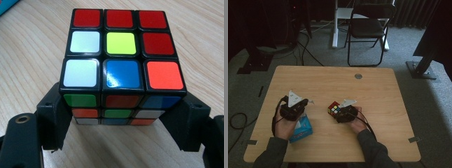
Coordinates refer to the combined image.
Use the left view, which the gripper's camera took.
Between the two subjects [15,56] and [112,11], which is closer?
[112,11]

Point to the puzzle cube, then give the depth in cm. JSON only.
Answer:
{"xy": [121, 63], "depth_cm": 6.4}

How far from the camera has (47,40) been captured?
0.15 metres

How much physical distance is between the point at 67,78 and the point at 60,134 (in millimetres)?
28

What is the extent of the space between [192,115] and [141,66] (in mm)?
29

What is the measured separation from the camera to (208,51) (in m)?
0.16

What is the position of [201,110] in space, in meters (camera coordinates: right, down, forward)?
(0.036, 0.011, 0.064)

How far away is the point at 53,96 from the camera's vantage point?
70mm

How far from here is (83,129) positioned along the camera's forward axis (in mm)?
111

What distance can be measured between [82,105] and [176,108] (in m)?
0.04

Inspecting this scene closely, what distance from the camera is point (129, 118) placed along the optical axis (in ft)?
0.29

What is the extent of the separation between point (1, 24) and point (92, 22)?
0.474 ft

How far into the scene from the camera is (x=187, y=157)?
0.11m

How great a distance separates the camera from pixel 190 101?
0.07 meters

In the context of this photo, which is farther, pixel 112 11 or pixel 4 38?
pixel 4 38

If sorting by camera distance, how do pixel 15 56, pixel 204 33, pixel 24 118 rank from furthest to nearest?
pixel 204 33 → pixel 15 56 → pixel 24 118

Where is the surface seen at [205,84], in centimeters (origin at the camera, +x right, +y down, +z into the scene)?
(8.0, 0.0, 13.8)

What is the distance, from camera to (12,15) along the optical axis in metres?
0.17
